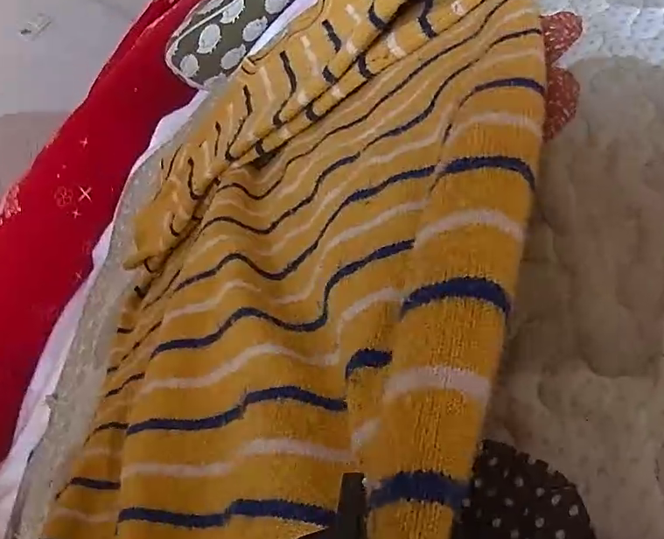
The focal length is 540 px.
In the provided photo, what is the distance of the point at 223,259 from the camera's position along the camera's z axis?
25.1 cm

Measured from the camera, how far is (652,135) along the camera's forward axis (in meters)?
0.13

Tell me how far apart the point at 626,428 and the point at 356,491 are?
58 mm

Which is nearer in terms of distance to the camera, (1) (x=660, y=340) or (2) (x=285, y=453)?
(1) (x=660, y=340)

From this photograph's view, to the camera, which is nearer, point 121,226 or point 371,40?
point 371,40

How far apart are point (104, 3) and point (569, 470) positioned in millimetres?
2764

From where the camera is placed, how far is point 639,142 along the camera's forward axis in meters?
0.13

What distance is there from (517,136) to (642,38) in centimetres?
7.3

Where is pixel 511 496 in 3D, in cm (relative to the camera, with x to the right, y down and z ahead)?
(3.8, 4.8, 10.3)

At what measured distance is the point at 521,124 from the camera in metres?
0.14

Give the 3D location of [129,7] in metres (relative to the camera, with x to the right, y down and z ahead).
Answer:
(-0.985, -1.285, 2.249)

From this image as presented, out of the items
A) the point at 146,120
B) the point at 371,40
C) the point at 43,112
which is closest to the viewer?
the point at 371,40

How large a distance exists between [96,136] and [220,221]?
0.67 metres

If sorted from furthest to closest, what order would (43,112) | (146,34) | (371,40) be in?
1. (43,112)
2. (146,34)
3. (371,40)

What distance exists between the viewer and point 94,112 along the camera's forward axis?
843 millimetres

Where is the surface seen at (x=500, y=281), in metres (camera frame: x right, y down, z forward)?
(0.035, 0.002, 0.109)

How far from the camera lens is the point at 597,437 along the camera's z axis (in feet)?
0.32

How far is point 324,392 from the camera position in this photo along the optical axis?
15.3 centimetres

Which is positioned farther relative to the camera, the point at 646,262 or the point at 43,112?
the point at 43,112

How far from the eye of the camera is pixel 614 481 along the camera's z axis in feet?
0.29

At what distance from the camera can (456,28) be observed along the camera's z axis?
0.24 metres

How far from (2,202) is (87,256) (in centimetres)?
19.4

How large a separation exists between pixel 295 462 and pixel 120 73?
93.8cm
